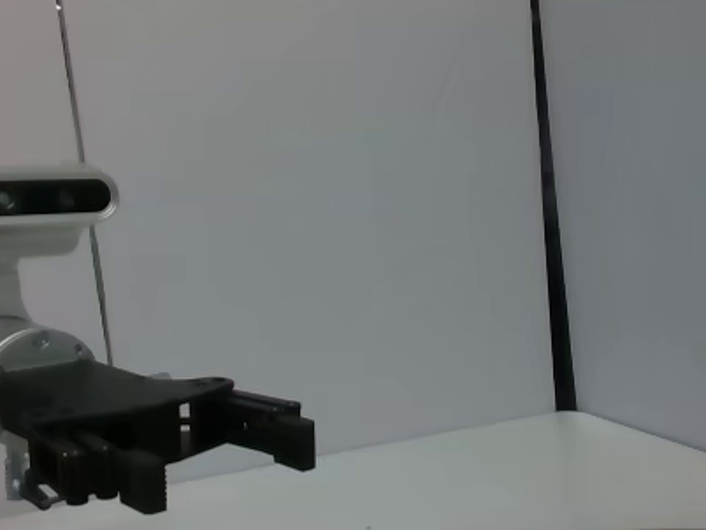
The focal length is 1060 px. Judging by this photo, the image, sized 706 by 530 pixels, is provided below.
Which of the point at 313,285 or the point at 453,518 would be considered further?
the point at 313,285

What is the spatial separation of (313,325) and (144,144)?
209 millimetres

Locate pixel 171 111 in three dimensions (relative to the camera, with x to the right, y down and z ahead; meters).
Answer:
(-0.147, -0.124, 0.871)

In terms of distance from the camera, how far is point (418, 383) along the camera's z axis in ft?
3.168

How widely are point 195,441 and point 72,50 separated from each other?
494 millimetres

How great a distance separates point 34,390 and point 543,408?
654mm

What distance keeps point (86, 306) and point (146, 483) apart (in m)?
0.512

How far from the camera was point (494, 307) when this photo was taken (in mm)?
982

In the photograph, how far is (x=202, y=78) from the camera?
0.876m

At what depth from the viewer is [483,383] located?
0.987m

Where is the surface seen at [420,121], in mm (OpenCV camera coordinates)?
(59, -125, 939)

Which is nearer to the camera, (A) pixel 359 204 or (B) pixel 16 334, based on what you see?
(B) pixel 16 334

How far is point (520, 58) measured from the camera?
0.965m

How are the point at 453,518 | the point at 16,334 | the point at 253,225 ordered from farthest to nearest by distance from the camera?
the point at 253,225
the point at 453,518
the point at 16,334

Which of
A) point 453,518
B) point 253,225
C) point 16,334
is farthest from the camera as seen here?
point 253,225

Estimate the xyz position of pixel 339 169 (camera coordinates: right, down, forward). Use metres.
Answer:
(-0.011, -0.082, 0.920)

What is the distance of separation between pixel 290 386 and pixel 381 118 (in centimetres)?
24.7

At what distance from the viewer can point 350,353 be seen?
942 mm

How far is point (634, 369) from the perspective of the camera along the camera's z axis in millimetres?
909

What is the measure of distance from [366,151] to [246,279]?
152 millimetres

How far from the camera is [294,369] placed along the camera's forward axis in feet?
3.043

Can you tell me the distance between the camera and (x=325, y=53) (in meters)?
0.905

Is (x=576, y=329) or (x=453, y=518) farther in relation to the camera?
(x=576, y=329)
